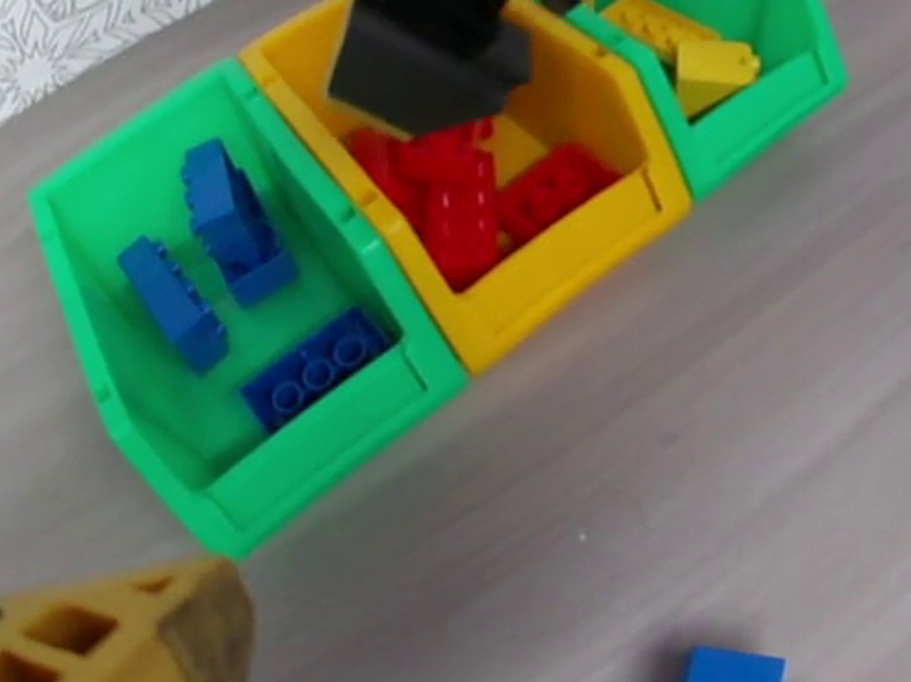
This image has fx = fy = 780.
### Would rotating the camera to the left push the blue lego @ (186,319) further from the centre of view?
No

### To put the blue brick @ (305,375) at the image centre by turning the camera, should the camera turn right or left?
Left

